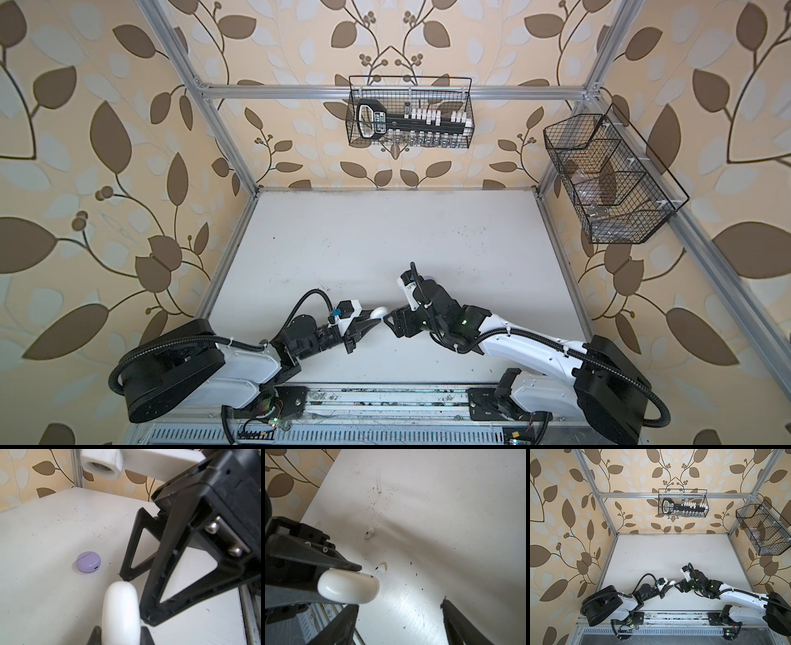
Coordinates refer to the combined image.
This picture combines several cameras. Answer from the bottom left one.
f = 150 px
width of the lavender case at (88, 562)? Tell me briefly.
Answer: About 4.9 centimeters.
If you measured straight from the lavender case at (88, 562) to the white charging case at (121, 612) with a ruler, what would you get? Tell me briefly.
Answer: Close to 22.9 centimeters.
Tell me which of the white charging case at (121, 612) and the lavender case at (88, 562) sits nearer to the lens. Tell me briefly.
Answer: The white charging case, it seems.
